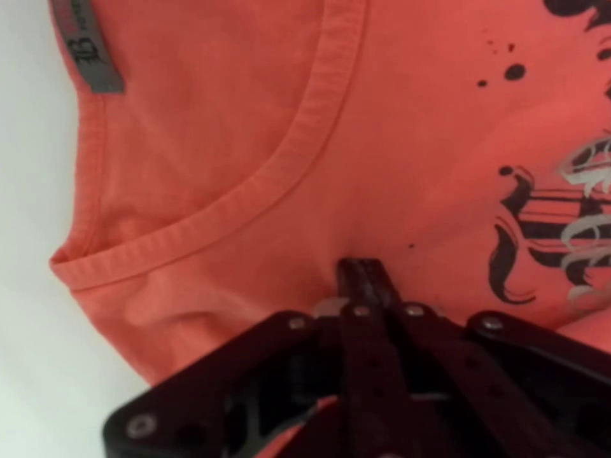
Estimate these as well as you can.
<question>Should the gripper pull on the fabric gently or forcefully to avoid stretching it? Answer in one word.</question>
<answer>Gently</answer>
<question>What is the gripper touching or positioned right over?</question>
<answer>an item of clothing</answer>
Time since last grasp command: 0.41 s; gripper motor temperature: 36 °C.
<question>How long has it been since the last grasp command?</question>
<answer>It has been 0.41 s since the last grasp command.</answer>
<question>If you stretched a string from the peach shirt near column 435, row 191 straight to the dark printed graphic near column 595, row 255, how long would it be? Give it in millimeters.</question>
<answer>Approx. 56 mm.</answer>
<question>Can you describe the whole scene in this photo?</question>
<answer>A coral-coloured shirt with black and grey printing lies on a pale surface, with its neckline and a grey label in view. A dark gripper with visible screws reaches in from the bottom of the photo, over the fabric.</answer>
